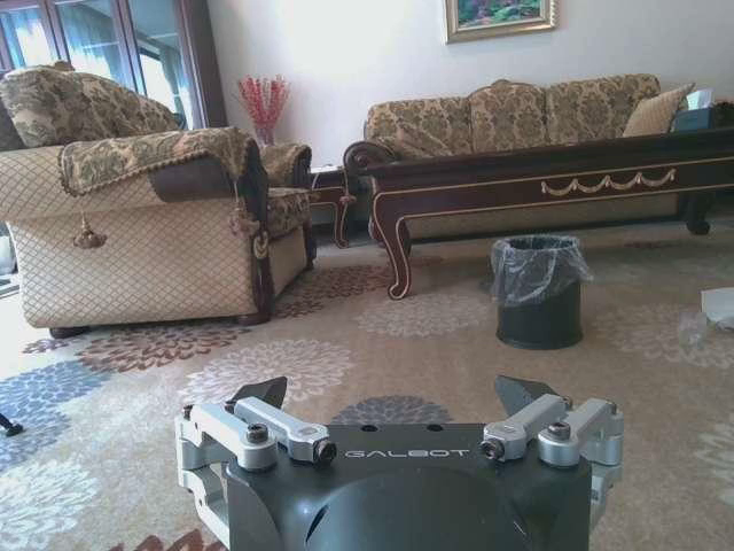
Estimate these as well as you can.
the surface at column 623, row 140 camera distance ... 1.514 meters
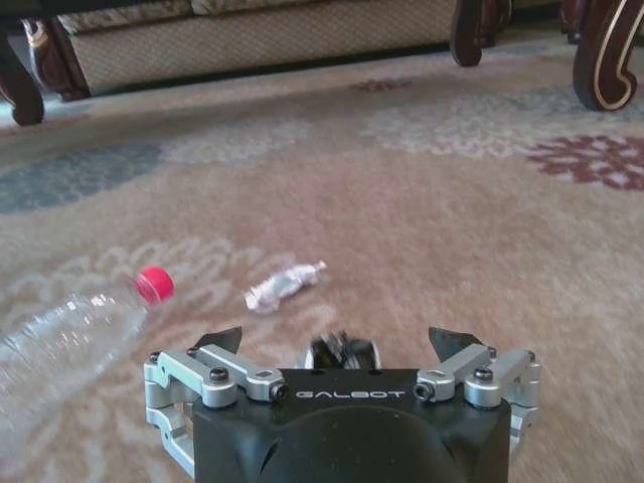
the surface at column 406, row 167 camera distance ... 0.592 meters
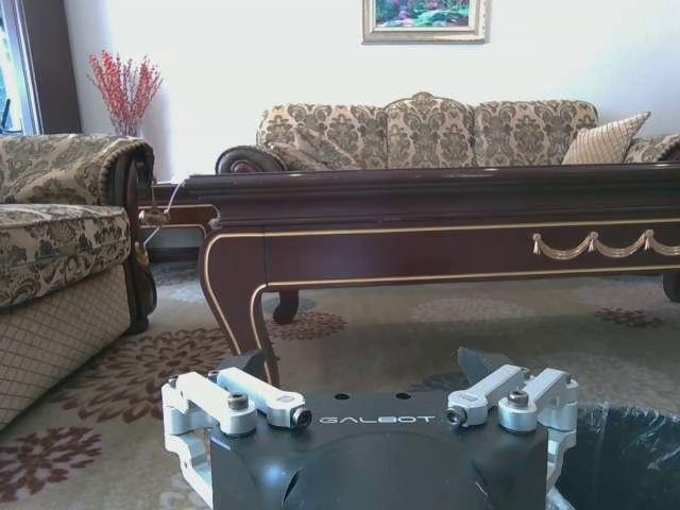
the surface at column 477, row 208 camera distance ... 0.753 meters
